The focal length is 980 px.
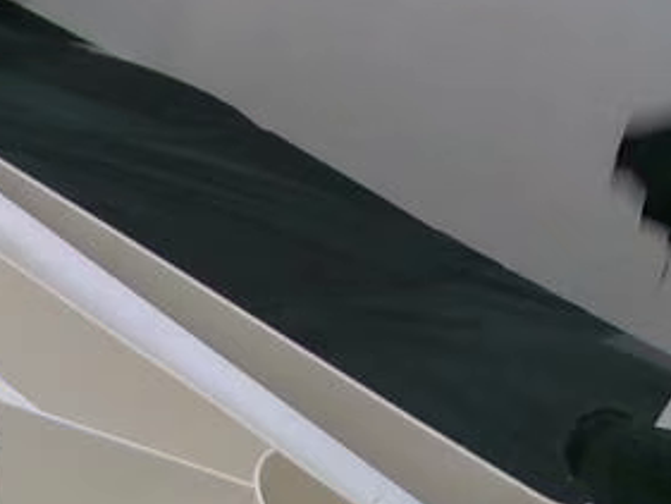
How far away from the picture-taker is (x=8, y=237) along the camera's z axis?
31.7cm

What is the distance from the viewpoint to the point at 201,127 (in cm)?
79.8

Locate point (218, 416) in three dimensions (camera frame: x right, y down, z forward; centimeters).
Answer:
(-3.2, 4.5, 26.5)

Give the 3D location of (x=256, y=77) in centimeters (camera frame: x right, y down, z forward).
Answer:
(-6.7, -14.5, 83.6)

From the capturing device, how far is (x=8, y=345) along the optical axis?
293 millimetres

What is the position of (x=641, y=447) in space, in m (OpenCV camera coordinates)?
(0.030, 0.019, 0.098)

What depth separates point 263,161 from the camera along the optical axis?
0.791 metres

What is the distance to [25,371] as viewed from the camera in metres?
0.289

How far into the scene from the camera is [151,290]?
32.6cm

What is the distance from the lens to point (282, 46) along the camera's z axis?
2.723 feet

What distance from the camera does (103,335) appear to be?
11.14 inches

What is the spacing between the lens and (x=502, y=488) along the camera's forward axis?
28.5cm
